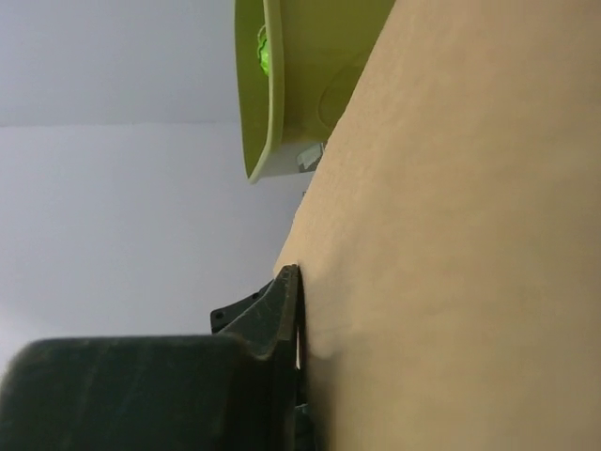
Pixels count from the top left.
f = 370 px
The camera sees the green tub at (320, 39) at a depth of 0.282 m.
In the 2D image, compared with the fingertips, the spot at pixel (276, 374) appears lower.
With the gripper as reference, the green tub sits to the right.
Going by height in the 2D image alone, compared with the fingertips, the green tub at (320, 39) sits higher.
